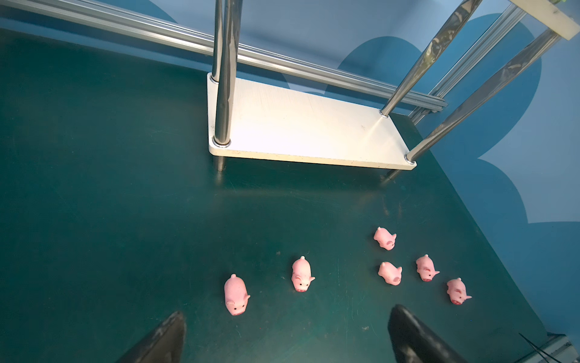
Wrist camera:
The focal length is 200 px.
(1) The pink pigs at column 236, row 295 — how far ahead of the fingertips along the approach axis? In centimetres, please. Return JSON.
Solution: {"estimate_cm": 13.4}
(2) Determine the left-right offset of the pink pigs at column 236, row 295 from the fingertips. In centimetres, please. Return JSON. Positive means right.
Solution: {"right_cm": -6.5}
